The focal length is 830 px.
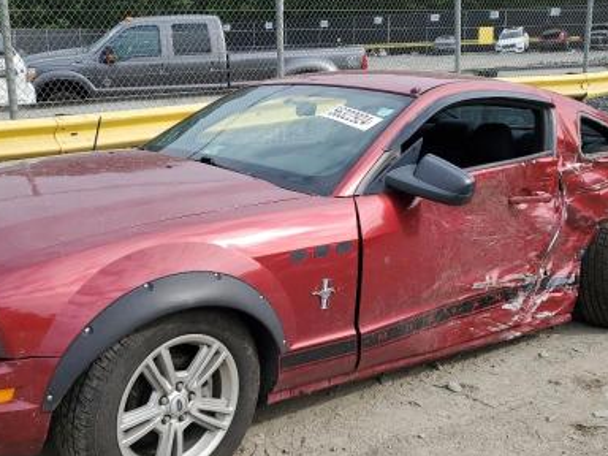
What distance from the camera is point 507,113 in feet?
14.0

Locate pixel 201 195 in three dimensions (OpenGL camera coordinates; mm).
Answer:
(-394, 125, -3193)

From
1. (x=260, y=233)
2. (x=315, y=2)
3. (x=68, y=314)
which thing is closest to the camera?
(x=68, y=314)

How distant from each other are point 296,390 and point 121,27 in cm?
887

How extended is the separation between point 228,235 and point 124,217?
0.38 metres

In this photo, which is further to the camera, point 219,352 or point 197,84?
point 197,84

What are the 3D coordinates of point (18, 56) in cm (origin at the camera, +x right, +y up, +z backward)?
(-289, 174, -831)

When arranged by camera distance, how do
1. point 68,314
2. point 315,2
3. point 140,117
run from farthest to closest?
point 315,2, point 140,117, point 68,314

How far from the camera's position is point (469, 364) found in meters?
4.19

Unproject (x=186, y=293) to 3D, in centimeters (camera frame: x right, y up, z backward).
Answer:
(-39, -22, -273)

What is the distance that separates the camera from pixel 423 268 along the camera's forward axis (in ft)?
11.6

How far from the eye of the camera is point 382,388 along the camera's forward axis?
12.8 feet

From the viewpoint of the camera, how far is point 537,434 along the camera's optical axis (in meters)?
3.50

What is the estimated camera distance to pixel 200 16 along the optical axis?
32.6 ft

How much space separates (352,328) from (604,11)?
36.3 feet

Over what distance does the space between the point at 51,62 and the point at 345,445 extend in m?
9.28

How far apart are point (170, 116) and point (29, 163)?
3.75 m

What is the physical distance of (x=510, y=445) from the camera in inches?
134

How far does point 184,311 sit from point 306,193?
80 centimetres

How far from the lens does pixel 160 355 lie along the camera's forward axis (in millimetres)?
2764

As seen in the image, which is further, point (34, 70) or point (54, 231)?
point (34, 70)

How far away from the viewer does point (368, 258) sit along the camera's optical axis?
10.8 ft

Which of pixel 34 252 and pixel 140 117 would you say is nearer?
pixel 34 252
